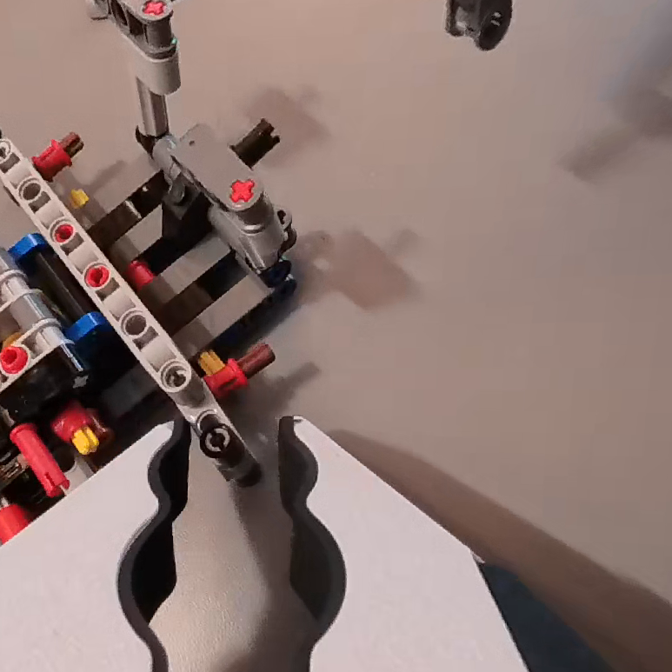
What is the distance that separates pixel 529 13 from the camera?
8.07 inches

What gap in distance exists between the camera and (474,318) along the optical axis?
0.172 meters

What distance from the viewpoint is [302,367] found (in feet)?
0.561

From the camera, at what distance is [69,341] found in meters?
0.143

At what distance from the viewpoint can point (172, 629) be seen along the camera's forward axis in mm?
146

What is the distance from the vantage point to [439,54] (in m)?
0.204
